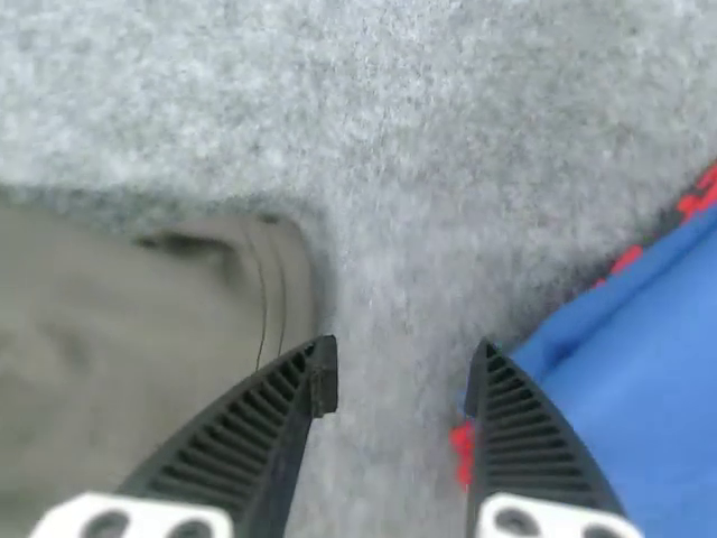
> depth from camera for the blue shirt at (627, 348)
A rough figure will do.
about 17 centimetres
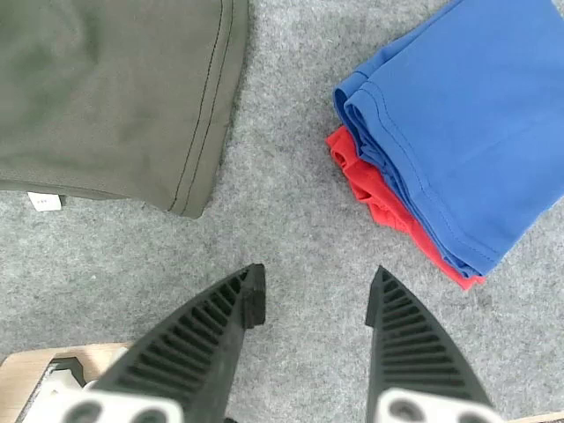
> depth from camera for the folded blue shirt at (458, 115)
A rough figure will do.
about 25 centimetres
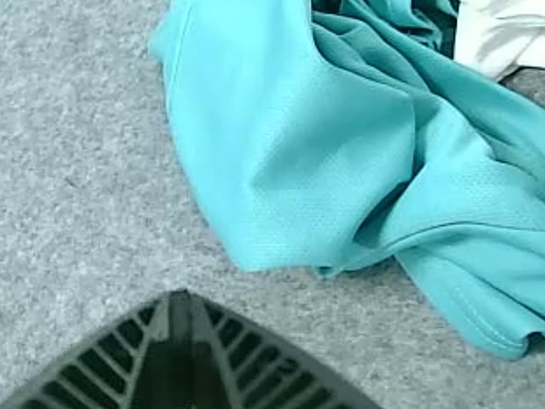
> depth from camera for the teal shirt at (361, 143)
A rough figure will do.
about 25 centimetres
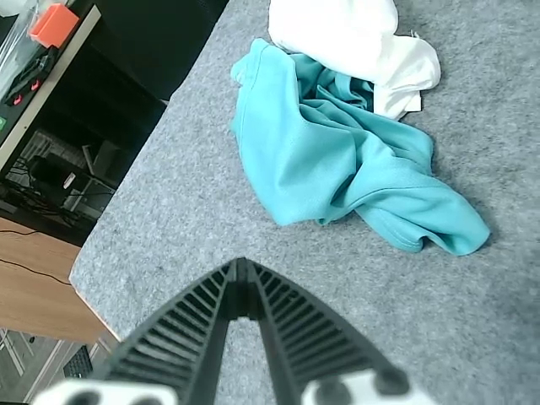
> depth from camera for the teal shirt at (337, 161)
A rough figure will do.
about 24 centimetres
